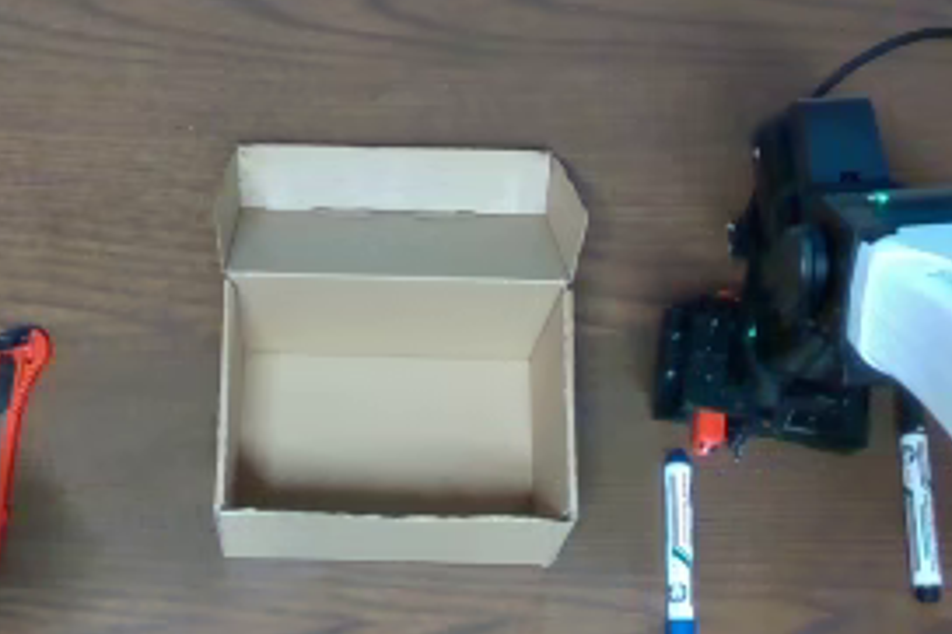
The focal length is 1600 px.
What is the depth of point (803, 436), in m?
0.861
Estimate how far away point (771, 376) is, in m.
0.815
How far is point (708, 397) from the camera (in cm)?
85.2
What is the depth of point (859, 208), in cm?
68.7
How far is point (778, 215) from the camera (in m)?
0.784
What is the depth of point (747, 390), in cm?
84.6
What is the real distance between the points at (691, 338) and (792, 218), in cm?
10.4
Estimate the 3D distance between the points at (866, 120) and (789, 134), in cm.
3.7
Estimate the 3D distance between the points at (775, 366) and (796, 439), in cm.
7.9
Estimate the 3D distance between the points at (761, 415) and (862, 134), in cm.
16.2
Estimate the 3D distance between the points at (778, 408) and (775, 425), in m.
0.017
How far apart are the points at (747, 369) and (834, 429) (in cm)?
6.3
